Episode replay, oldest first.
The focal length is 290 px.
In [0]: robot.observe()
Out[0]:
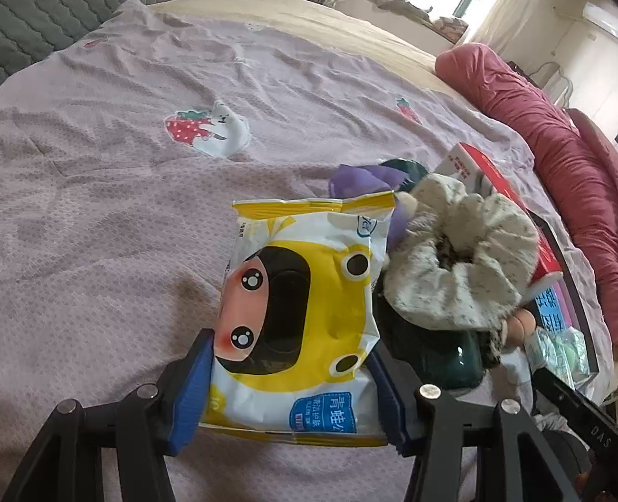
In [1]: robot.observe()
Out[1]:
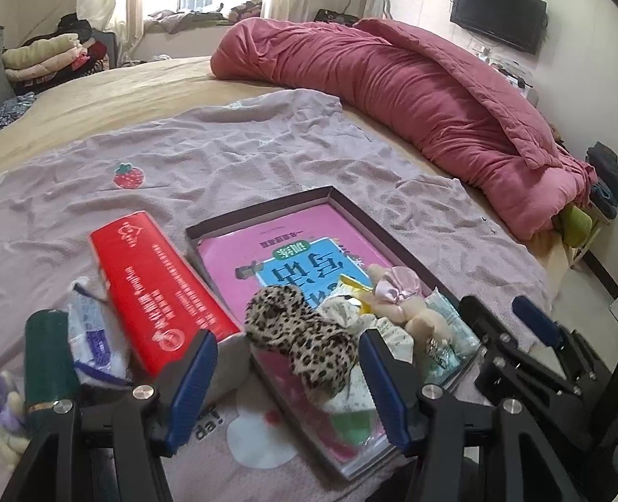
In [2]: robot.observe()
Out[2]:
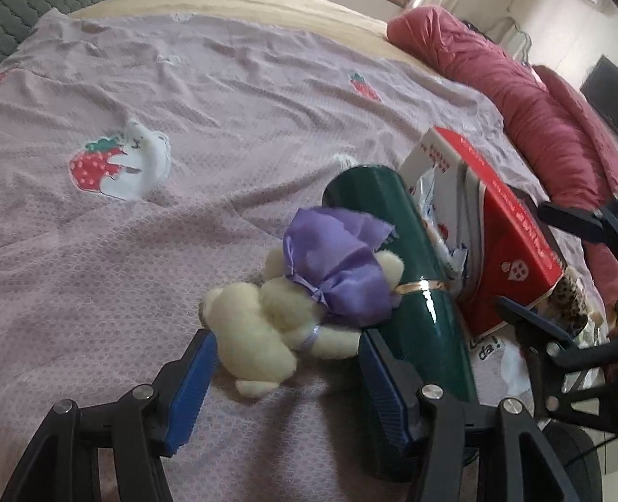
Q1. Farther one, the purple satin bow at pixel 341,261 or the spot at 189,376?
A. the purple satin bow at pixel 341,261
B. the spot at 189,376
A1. A

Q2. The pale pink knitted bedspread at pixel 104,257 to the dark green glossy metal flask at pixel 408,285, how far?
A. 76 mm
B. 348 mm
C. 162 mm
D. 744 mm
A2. C

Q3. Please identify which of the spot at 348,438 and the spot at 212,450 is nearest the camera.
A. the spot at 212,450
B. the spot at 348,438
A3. A

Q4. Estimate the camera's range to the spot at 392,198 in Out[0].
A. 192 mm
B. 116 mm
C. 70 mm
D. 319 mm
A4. B

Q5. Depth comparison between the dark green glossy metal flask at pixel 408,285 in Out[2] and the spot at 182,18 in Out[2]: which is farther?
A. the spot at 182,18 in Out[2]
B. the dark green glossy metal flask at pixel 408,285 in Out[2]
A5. A

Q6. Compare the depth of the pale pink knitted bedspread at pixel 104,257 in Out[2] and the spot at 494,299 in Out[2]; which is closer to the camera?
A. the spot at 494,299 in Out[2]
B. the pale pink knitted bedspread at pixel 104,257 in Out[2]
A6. B

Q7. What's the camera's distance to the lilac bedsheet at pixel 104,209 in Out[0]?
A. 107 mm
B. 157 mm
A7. B

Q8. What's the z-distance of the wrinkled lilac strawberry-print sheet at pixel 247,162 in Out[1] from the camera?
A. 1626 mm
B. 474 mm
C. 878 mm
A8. B

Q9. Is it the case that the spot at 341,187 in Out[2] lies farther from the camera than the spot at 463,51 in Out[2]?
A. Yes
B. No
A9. B

